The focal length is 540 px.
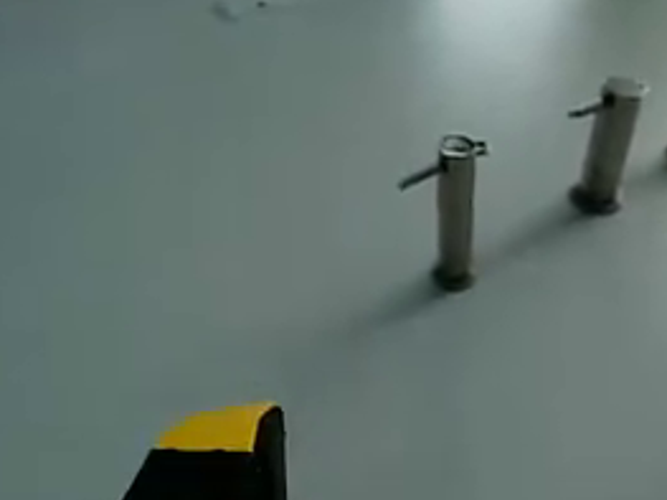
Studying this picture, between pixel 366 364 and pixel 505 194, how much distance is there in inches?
4.65

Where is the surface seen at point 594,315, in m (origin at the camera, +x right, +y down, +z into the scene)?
(0.102, 0.028, 0.194)

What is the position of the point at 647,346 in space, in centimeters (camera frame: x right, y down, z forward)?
(11.7, 4.1, 17.9)

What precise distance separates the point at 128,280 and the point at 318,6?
34.6 centimetres

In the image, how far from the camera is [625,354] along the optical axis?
0.179 m

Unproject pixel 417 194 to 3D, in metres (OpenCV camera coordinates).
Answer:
(0.042, -0.028, 0.263)

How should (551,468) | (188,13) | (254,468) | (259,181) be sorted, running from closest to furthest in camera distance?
(254,468)
(551,468)
(259,181)
(188,13)

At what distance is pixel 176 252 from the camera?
0.820 feet

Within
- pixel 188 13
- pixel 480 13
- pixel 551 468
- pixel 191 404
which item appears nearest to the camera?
pixel 551 468

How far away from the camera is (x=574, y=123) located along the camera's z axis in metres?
0.298

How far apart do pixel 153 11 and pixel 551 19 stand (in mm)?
415

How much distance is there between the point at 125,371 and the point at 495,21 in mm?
406

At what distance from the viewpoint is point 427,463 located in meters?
0.165

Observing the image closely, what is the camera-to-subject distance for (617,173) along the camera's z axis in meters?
0.222

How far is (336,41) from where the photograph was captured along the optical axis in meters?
0.411

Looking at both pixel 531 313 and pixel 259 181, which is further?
pixel 259 181

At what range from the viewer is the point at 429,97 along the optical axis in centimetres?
33.2

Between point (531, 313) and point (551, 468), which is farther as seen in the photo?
point (531, 313)

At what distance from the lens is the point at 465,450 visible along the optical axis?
0.165 m

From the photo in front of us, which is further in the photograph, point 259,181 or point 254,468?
point 259,181

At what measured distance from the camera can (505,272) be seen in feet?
0.716

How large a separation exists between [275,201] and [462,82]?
0.164 meters

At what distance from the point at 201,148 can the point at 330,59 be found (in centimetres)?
13.3
